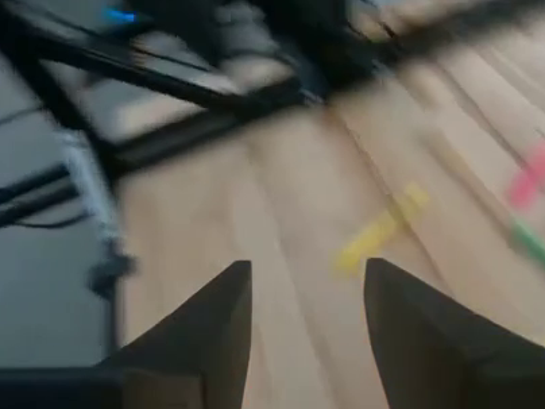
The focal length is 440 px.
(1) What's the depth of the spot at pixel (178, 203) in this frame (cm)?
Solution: The depth is 58.5 cm.
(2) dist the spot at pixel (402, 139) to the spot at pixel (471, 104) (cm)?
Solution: Just about 10.1 cm.
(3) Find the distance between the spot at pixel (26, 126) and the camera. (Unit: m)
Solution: Roughly 2.576 m.
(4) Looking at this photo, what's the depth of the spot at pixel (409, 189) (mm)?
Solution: That's 497 mm.
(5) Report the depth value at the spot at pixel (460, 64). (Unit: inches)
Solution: About 23.8 in from the camera.
